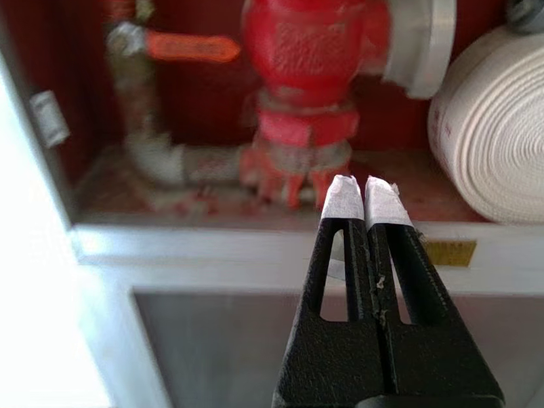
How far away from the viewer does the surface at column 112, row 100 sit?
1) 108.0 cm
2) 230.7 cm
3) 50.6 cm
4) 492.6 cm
3
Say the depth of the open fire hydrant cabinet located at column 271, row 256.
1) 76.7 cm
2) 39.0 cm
2
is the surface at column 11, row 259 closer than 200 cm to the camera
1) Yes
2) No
1
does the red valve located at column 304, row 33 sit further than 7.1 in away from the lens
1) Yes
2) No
1
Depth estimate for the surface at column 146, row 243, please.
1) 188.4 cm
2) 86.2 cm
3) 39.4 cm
3
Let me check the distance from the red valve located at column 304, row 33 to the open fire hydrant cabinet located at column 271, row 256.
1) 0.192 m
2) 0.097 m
1
